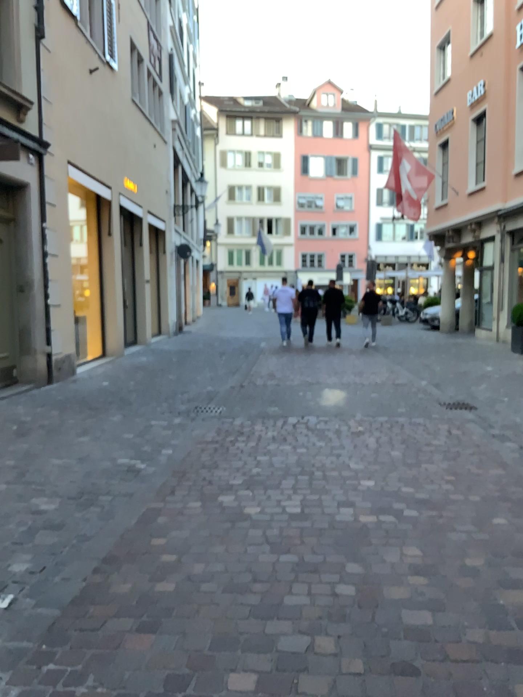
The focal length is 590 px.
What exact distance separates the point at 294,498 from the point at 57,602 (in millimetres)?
1624

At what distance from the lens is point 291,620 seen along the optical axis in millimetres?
2305

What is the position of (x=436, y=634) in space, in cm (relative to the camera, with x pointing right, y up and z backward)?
(66, -110, -220)

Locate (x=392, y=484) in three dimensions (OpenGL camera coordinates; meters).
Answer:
(0.89, -0.97, -3.95)

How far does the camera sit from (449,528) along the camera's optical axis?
322cm

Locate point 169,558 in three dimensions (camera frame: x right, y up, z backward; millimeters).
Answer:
(-455, -1081, -2916)

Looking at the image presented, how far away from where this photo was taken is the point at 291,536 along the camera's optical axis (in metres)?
3.12

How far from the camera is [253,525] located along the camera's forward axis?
3.30 metres

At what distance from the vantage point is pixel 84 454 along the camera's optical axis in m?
4.80

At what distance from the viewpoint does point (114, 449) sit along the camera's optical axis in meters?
4.98

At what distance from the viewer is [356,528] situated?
127 inches

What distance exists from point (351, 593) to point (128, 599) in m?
0.96

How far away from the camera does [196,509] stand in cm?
360

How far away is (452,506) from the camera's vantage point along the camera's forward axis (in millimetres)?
3543

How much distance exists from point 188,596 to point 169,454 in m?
2.37
